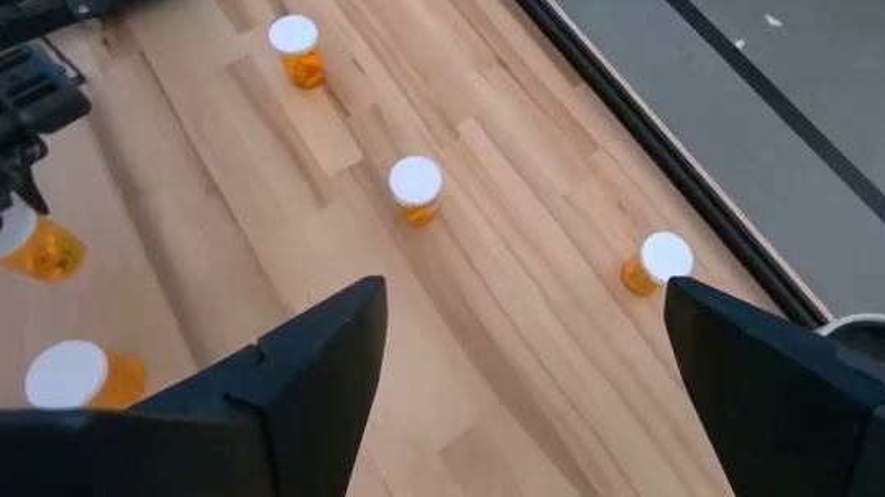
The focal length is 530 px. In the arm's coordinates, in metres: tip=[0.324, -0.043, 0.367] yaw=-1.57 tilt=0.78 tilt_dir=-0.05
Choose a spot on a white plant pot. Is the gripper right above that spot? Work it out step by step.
White plant pot: at (867, 319)
Going straight down, the gripper lands at: (472, 407)
Gap right in the picture ≈ 0.274 m
Gap up in the picture ≈ 0.052 m
Picture right, in the arm's axes = (cos(yaw), sin(yaw)) = (cos(-1.57), sin(-1.57)) = (0.001, -1.000)
Picture up, in the arm's axes = (-sin(yaw), cos(yaw)) = (1.000, 0.001)
Move = gap right × picture right + gap up × picture up = 0.274 × (0.001, -1.000) + 0.052 × (1.000, 0.001) = (0.052, -0.274) m
New position = tip + move = (0.324, -0.043) + (0.052, -0.274) = (0.376, -0.317) m
Distance to move = √(0.052² + (-0.274)²) = 0.279 m
Lined up (within 0.02 m)? 0.279 ≥ 0.02, so no
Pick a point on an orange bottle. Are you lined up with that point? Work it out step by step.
Orange bottle: at (82, 376)
Going straight down, the gripper lands at: (472, 407)
Gap right in the picture ≈ -0.258 m
Gap up in the picture ≈ 0.009 m
Picture right, in the arm's axes = (cos(yaw), sin(yaw)) = (cos(-1.57), sin(-1.57)) = (0.001, -1.000)
Picture up, in the arm's axes = (-sin(yaw), cos(yaw)) = (1.000, 0.001)
Move = gap right × picture right + gap up × picture up = -0.258 × (0.001, -1.000) + 0.009 × (1.000, 0.001) = (0.009, 0.258) m
New position = tip + move = (0.324, -0.043) + (0.009, 0.258) = (0.333, 0.215) m
Distance to move = √(0.009² + 0.258²) = 0.258 m
Lined up (within 0.02 m)? 0.258 ≥ 0.02, so no
